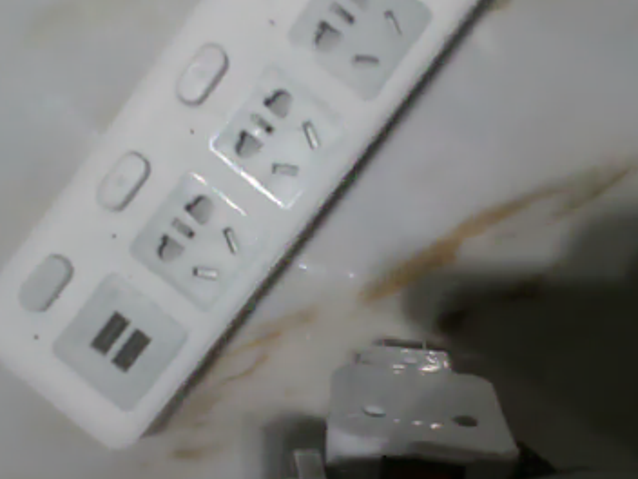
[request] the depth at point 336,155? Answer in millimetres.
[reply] 264mm
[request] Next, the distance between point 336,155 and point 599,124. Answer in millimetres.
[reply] 98mm
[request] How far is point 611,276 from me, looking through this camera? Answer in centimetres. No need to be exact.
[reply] 30cm
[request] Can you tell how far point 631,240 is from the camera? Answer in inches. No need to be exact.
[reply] 12in
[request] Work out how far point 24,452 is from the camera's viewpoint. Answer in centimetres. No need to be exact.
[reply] 30cm
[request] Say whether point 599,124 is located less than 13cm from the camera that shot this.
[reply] no
